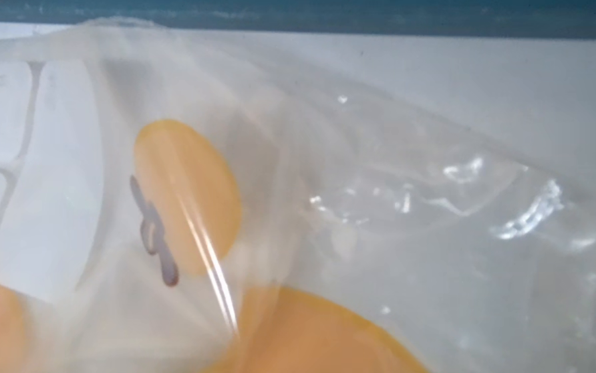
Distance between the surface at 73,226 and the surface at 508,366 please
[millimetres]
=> 100mm
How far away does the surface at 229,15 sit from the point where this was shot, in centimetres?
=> 12.0cm
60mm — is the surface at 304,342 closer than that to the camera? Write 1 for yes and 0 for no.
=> 0
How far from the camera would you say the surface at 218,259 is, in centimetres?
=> 10.1cm
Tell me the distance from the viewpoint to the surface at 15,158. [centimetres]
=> 11.3cm
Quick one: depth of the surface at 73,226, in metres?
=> 0.106m
